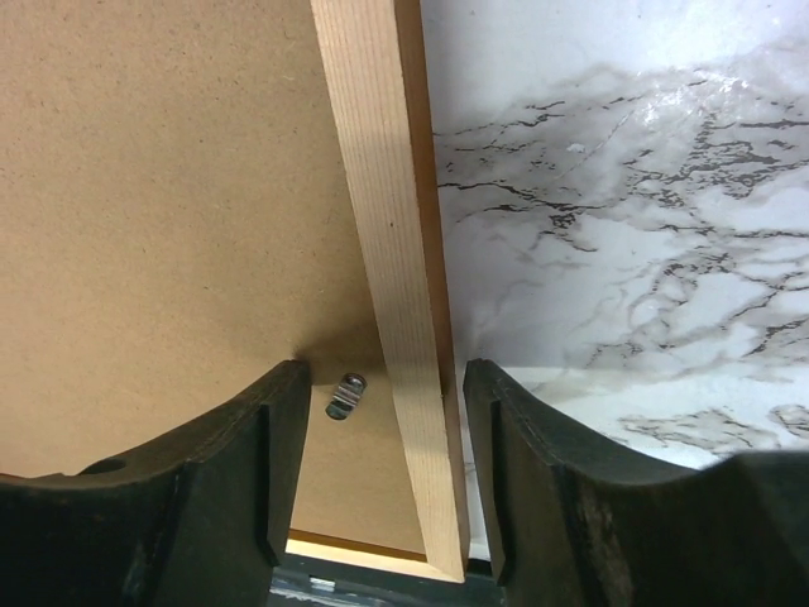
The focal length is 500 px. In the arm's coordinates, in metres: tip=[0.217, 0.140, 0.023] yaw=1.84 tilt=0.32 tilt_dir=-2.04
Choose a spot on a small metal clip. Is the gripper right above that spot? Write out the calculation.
Small metal clip: pixel (346, 397)
Spot straight below the gripper: (387, 371)
Error right in the picture ≈ -0.014 m
Error up in the picture ≈ -0.014 m
Picture right, in the arm's axes = (cos(yaw), sin(yaw)) = (cos(1.84), sin(1.84)) = (-0.266, 0.964)
Picture up, in the arm's axes = (-sin(yaw), cos(yaw)) = (-0.964, -0.266)
Move = error right · picture right + error up · picture up = -0.014 · (-0.266, 0.964) + (-0.014) · (-0.964, -0.266) = (0.017, -0.010) m
New position = tip + move = (0.217, 0.140) + (0.017, -0.010) = (0.234, 0.130) m
Length of the move = √(0.017² + (-0.010)²) = 0.01972 m
Lined up (within 0.02 m)? 0.01972 < 0.02, so yes
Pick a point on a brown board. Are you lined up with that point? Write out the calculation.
Brown board: pixel (181, 256)
Spot straight below the gripper: (387, 371)
Error right in the picture ≈ -0.062 m
Error up in the picture ≈ 0.031 m
Picture right, in the arm's axes = (cos(yaw), sin(yaw)) = (cos(1.84), sin(1.84)) = (-0.266, 0.964)
Picture up, in the arm's axes = (-sin(yaw), cos(yaw)) = (-0.964, -0.266)
Move = error right · picture right + error up · picture up = -0.062 · (-0.266, 0.964) + 0.031 · (-0.964, -0.266) = (-0.013, -0.068) m
New position = tip + move = (0.217, 0.140) + (-0.013, -0.068) = (0.204, 0.072) m
Length of the move = √((-0.013)² + (-0.068)²) = 0.069 m
Lined up (within 0.02 m)? 0.069 ≥ 0.02, so no
